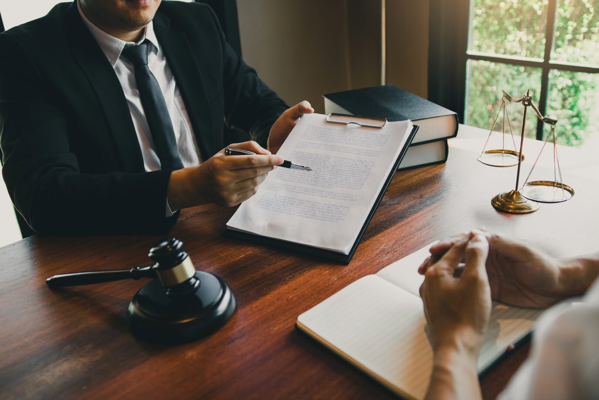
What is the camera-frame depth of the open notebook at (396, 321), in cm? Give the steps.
Edge pixels: (296, 326), (541, 310)
Physical size parallel to the image plane ≈ 36.0 cm
Apparent size = √((541 − 296)² + (326 − 310)²) = 246 px
Focal length ≈ 480 px
Distance from the camera = focal length × physical size / apparent size = 480 × 36.0 / 246 = 70.2 cm
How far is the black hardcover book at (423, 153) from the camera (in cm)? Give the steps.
Edge pixels: (401, 160), (448, 152)
Physical size parallel to the image plane ≈ 13.2 cm
Apparent size = √((448 − 401)² + (160 − 152)²) = 48 px
Distance from the camera = focal length × physical size / apparent size = 480 × 13.2 / 48 = 132.0 cm
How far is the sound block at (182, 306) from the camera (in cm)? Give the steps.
Edge pixels: (128, 319), (234, 298)
Physical size parallel to the image plane ≈ 17.1 cm
Apparent size = √((234 − 128)² + (319 − 298)²) = 108 px
Distance from the camera = focal length × physical size / apparent size = 480 × 17.1 / 108 = 76.0 cm
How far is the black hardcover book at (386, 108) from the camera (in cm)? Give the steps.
Edge pixels: (333, 92), (455, 136)
Physical size parallel to the image plane ≈ 37.1 cm
Apparent size = √((455 − 333)² + (136 − 92)²) = 130 px
Distance from the camera = focal length × physical size / apparent size = 480 × 37.1 / 130 = 137.0 cm
